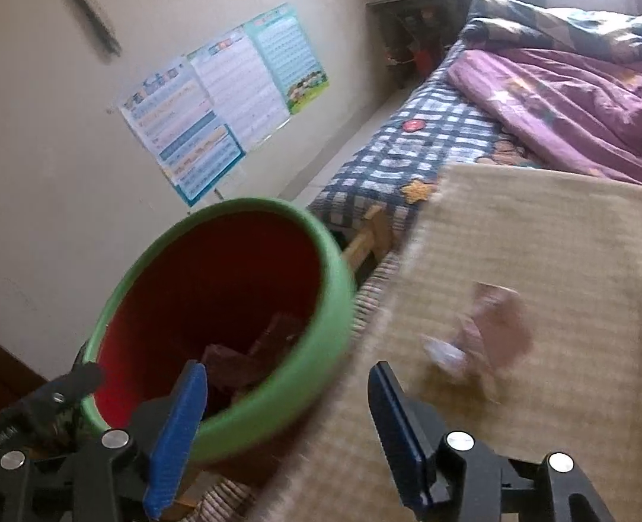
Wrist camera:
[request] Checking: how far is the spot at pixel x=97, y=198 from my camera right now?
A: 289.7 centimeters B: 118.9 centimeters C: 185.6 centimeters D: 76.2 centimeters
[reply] B
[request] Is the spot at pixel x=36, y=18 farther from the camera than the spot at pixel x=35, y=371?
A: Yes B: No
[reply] B
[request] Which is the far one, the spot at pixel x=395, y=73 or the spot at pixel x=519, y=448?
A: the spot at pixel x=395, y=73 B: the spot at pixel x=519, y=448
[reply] A
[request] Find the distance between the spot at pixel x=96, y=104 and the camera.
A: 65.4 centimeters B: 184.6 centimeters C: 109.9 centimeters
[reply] C
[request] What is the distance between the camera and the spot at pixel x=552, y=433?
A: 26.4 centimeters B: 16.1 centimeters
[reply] B
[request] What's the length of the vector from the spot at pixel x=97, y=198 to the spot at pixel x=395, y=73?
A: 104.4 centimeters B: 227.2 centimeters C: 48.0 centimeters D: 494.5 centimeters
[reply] B
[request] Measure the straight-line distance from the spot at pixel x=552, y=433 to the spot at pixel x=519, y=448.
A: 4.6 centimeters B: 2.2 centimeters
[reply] B
